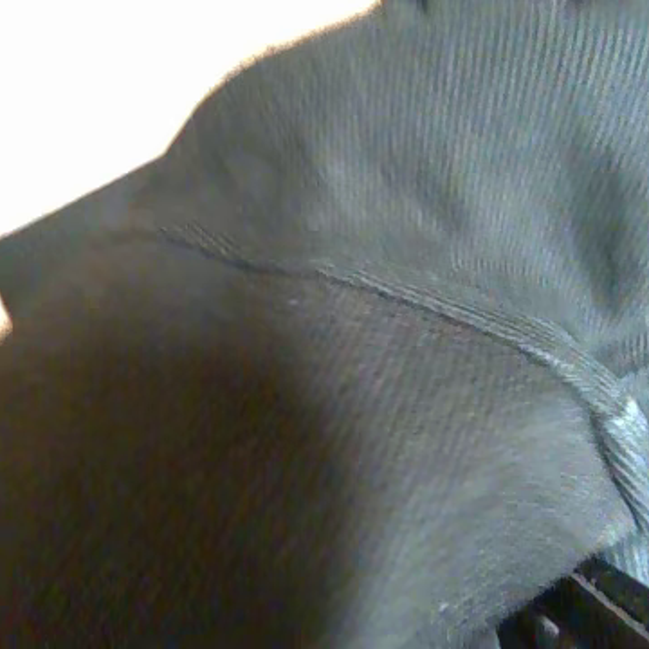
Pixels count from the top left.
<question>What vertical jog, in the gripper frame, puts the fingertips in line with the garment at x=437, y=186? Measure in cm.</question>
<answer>4.0 centimetres up.</answer>
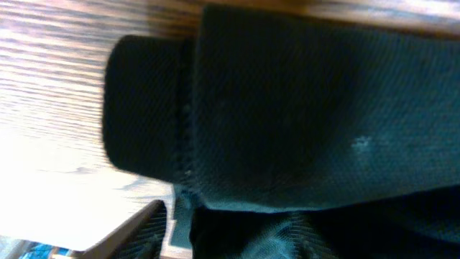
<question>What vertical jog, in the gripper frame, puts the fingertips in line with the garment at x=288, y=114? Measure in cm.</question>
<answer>4.9 centimetres up.</answer>
